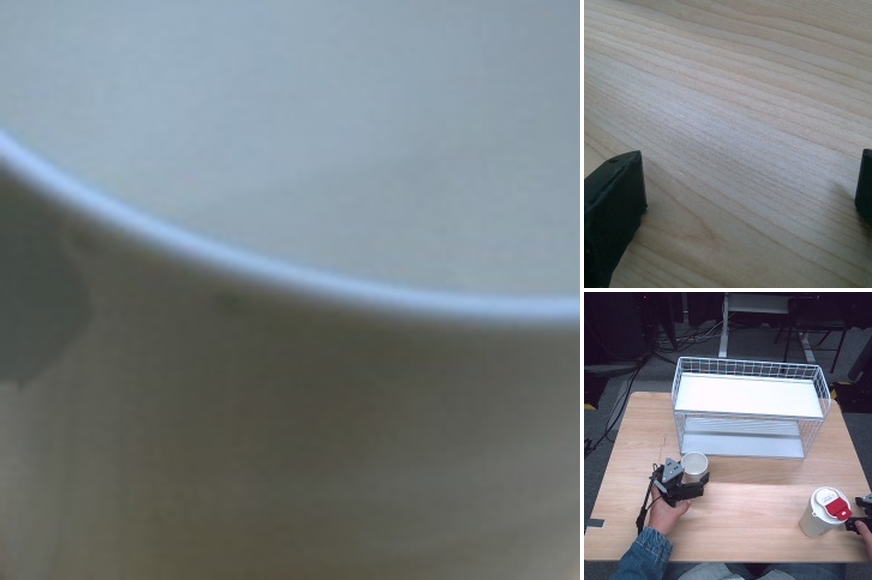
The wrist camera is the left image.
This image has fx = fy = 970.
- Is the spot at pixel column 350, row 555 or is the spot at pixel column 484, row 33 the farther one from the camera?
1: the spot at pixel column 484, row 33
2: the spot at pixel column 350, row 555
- 1
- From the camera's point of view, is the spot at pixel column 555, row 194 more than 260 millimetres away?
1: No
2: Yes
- 1
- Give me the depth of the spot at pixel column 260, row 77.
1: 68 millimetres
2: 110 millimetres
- 2
